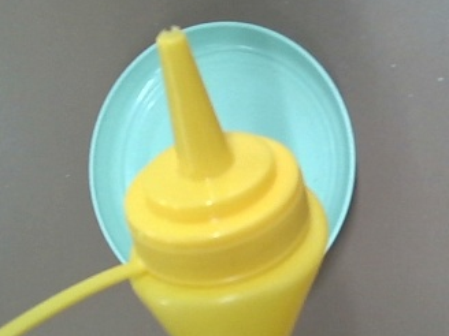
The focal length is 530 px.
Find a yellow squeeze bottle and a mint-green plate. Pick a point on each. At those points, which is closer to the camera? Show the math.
Yellow squeeze bottle: pixel (227, 224), depth: about 9.8 cm
Mint-green plate: pixel (270, 90), depth: about 37.5 cm
Comparison: 9.8 < 37.5
Answer: yellow squeeze bottle
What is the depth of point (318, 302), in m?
0.369
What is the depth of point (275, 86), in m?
0.374
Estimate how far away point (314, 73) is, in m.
0.352
